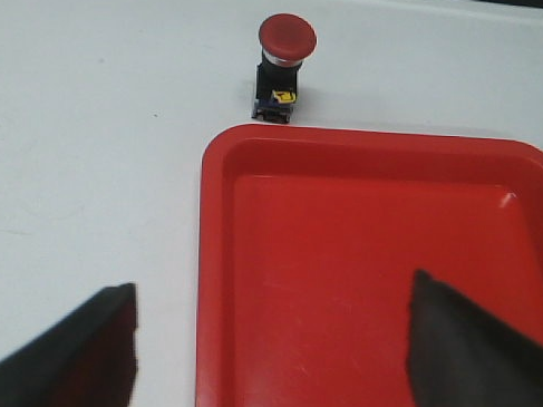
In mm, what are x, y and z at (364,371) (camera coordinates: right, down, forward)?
(57, 103, 338)

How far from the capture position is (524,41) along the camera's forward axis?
505mm

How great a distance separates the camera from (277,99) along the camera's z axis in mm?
386

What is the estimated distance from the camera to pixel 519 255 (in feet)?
1.308

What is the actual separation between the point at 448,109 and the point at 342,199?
134 millimetres

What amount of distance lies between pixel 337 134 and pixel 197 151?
0.101 meters

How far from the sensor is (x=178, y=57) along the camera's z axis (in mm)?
432

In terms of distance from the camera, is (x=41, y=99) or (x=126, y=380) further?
(x=41, y=99)

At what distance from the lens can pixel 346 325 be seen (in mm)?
350

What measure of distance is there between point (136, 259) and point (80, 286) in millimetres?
36

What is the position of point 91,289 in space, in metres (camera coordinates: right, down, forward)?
(-0.109, 0.052, 0.336)

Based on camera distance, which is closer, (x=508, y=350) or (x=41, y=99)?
(x=508, y=350)

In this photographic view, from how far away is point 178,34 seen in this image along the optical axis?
0.443 meters

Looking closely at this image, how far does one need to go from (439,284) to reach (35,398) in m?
0.072

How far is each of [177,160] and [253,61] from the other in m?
0.113

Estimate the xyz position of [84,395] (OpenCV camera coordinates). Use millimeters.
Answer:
(-29, 30, 86)

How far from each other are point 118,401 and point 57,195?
0.288 meters

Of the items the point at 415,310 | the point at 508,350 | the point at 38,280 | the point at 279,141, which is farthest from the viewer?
the point at 279,141

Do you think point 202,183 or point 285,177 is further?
point 285,177

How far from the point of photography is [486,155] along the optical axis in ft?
1.307

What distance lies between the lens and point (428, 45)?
48.4 centimetres

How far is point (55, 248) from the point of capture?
0.345 m

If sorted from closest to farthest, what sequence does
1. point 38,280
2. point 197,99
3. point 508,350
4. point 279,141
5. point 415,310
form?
point 508,350
point 415,310
point 38,280
point 279,141
point 197,99
